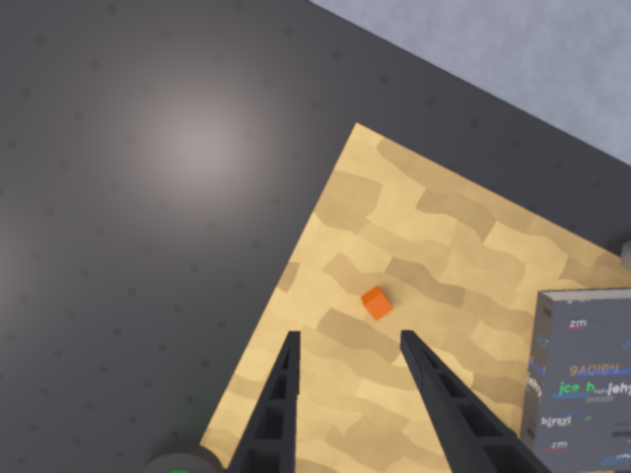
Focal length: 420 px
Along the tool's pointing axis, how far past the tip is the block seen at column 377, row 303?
About 24.6 centimeters.
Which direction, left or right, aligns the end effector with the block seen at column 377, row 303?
Should be right.
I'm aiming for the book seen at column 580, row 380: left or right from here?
Right!
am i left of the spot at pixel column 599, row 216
Yep
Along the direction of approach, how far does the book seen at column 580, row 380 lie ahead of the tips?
About 24.7 centimeters.
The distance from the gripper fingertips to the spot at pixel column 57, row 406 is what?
It measures 43.8 centimeters.
